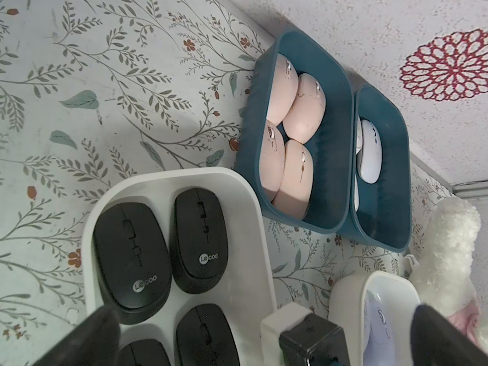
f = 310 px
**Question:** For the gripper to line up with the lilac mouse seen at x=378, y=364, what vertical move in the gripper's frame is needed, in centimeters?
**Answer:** down: 37.1

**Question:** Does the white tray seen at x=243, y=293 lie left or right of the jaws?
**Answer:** left

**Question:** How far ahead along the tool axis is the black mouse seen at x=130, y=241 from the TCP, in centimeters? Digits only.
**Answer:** 14.2

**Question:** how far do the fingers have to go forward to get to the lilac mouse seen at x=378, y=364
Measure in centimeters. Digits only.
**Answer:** 19.9

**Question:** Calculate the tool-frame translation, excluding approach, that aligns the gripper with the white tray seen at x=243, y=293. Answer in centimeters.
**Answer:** left: 2.9, then down: 20.0

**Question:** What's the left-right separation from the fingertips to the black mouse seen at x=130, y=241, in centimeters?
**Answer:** left: 12.1

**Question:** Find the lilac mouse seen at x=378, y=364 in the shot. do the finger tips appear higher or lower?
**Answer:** higher

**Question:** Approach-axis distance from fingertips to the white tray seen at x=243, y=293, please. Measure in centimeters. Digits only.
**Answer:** 17.2

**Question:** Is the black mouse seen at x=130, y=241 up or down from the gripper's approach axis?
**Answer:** down

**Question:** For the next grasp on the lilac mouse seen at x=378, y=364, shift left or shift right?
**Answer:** right

